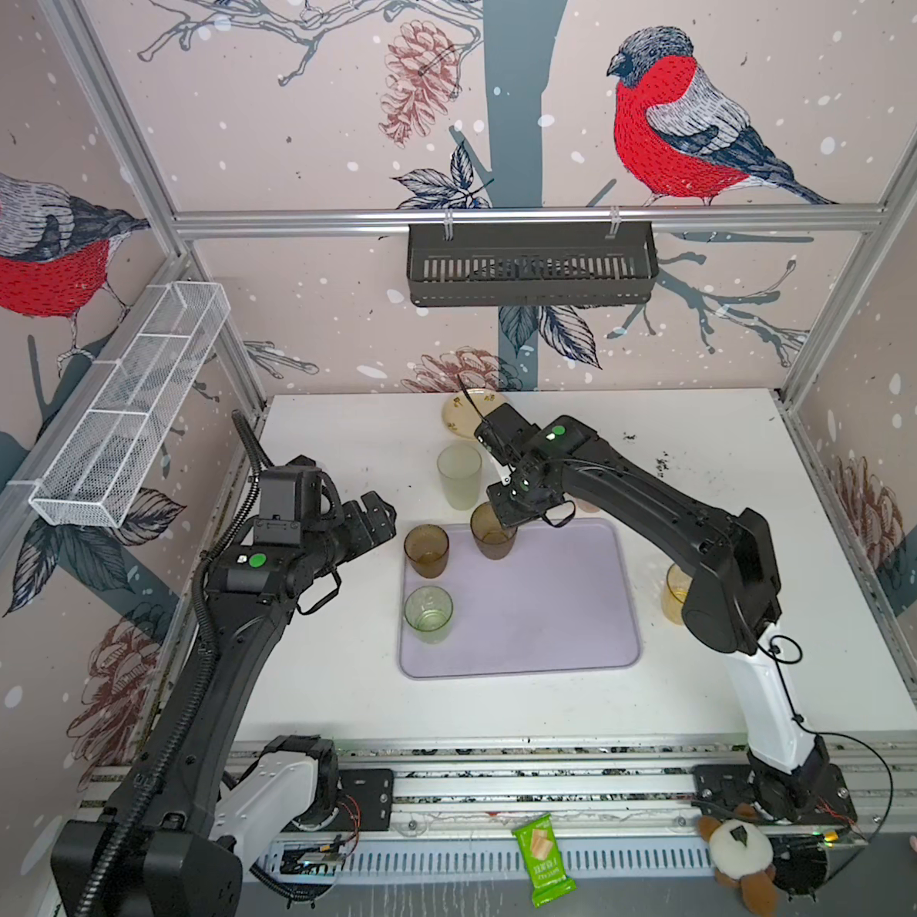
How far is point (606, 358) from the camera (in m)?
1.208
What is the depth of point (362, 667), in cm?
88.0
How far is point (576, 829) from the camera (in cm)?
73.0
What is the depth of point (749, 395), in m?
1.226
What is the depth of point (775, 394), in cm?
126.0
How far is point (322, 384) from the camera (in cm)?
124.5
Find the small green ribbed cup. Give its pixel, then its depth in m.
(428, 608), 0.907 m
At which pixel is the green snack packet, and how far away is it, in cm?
(539, 842), 70.1 cm
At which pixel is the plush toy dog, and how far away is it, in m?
(742, 854), 0.680 m
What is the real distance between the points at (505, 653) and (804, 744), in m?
0.410
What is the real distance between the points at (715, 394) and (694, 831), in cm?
83.2
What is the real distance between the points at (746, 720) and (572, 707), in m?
0.258
